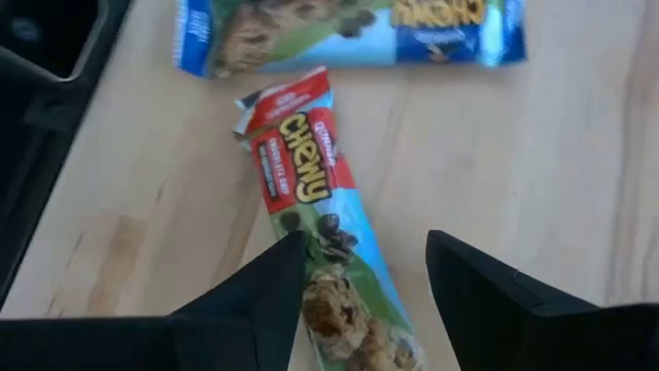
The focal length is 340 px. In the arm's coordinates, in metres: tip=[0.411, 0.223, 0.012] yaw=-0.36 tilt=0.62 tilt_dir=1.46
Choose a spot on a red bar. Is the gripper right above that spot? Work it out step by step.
Red bar: pixel (330, 299)
Spot straight below the gripper: (368, 243)
Offset right in the image ≈ -0.014 m
Offset up in the image ≈ -0.018 m
Image right, in the arm's axes = (cos(yaw), sin(yaw)) = (cos(-0.36), sin(-0.36)) = (0.936, -0.352)
Image up, in the arm's axes = (-sin(yaw), cos(yaw)) = (0.352, 0.936)
Move = offset right × image right + offset up × image up = -0.014 × (0.936, -0.352) + (-0.018) × (0.352, 0.936) = (-0.019, -0.012) m
Goal = tip + move = (0.411, 0.223) + (-0.019, -0.012) = (0.392, 0.211) m
Distance to move = √((-0.019)² + (-0.012)²) = 0.022 m
Lined up (within 0.02 m)? 0.022 ≥ 0.02, so no
